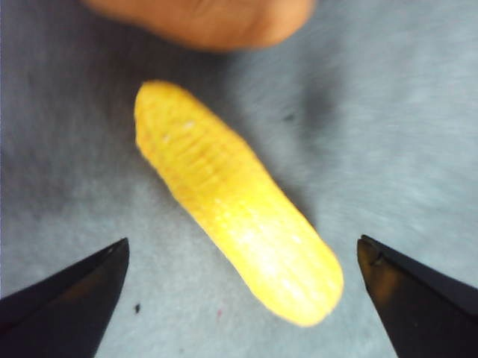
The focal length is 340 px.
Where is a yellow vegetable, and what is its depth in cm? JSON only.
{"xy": [208, 165], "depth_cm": 13.6}
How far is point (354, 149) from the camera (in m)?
0.21
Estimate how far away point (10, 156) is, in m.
0.14
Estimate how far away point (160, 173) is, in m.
0.14
